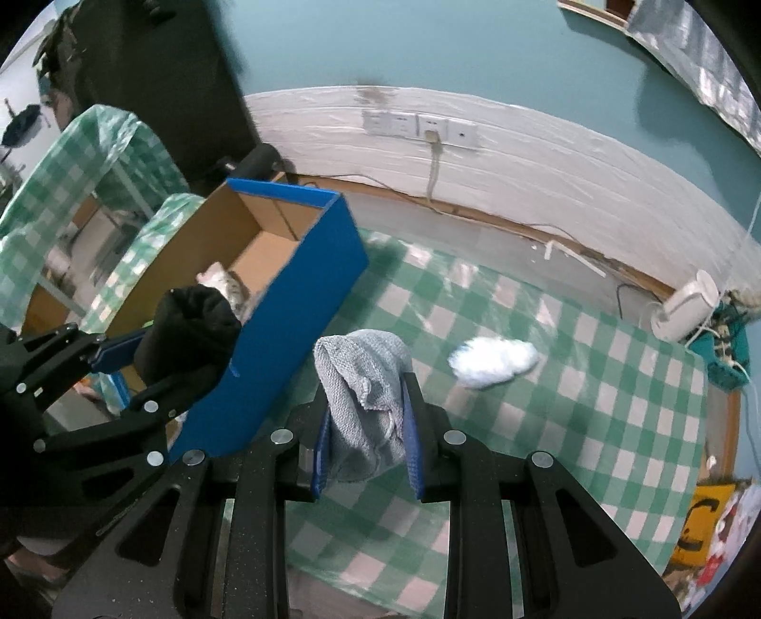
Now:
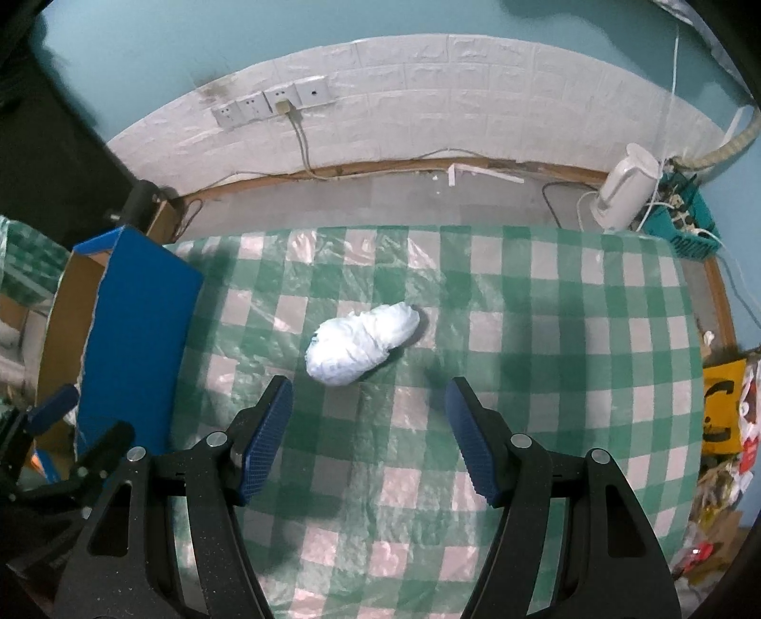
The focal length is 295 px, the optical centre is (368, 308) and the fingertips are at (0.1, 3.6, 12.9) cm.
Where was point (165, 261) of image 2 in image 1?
[353, 238]
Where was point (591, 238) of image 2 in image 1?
[654, 341]
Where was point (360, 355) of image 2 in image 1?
[499, 370]
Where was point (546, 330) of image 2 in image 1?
[607, 396]
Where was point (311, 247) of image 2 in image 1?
[468, 277]
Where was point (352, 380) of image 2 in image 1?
[481, 387]
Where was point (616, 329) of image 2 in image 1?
[651, 411]
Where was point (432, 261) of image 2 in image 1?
[552, 320]
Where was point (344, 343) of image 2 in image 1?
[492, 357]
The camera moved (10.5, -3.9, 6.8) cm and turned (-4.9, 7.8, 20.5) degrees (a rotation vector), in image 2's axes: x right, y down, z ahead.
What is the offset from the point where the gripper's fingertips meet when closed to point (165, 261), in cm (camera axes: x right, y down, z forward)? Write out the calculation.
In image 1: (353, 238)
Lens distortion: too large to triangulate
Estimated depth ≈ 22.9 cm
Right of the camera ≈ -19.3 cm
Down from the camera ≈ -4.4 cm
Offset = (right, down, depth) - fingertips = (-19.3, -4.4, 22.9) - (0.1, 3.6, 12.9) = (-19.4, -8.0, 10.0) cm
If I closed now, would that point be between the fingertips? no
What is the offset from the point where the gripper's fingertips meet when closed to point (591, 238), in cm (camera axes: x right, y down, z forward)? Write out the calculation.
In image 1: (654, 341)
Lens distortion: too large to triangulate
Estimated depth ≈ 22.6 cm
Right of the camera ≈ 22.4 cm
Down from the camera ≈ -7.0 cm
Offset = (right, down, depth) - fingertips = (22.4, -7.0, 22.6) - (0.1, 3.6, 12.9) = (22.3, -10.6, 9.7) cm
If I closed now, would that point be between the fingertips? no
